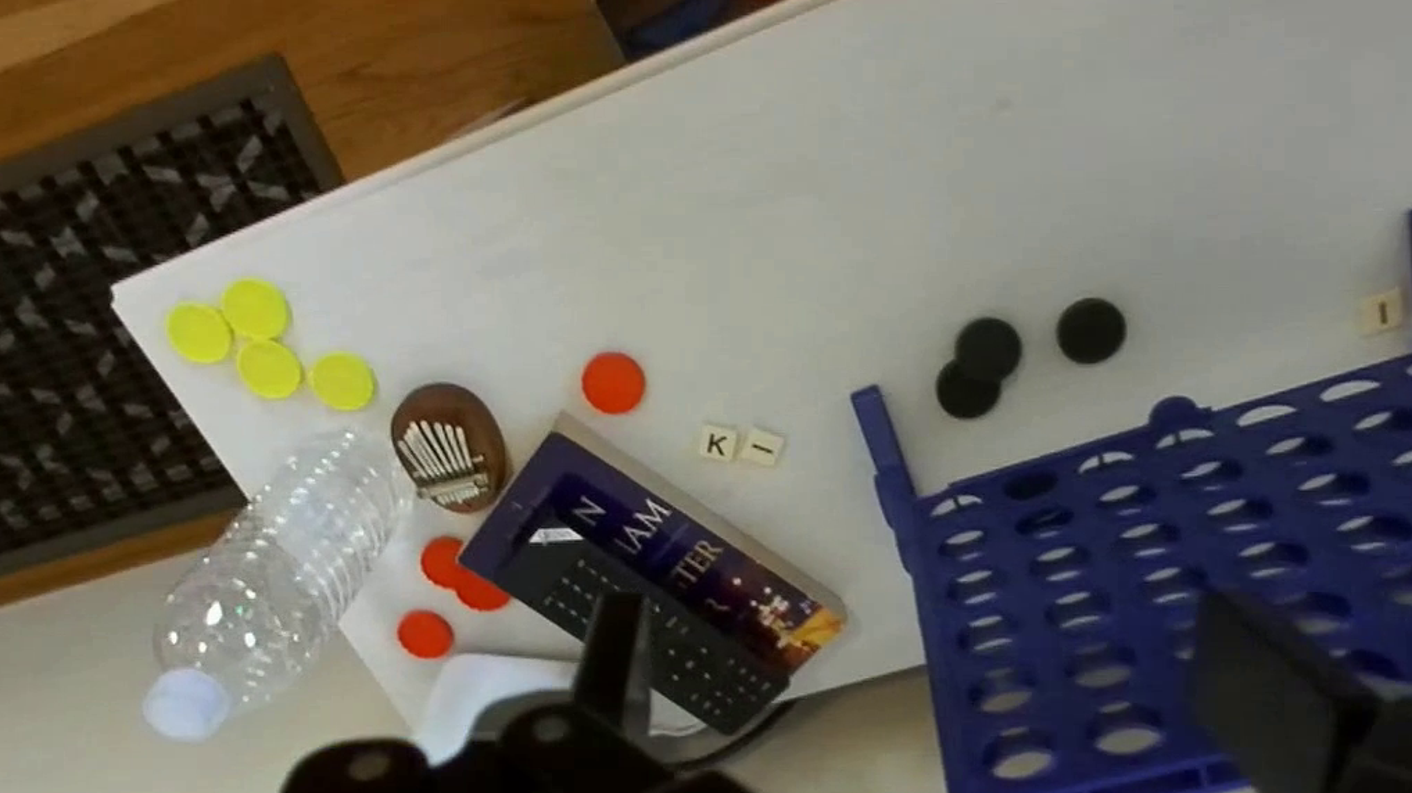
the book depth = 0.548m
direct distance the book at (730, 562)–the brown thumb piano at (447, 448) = 0.159m
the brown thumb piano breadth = 0.053m
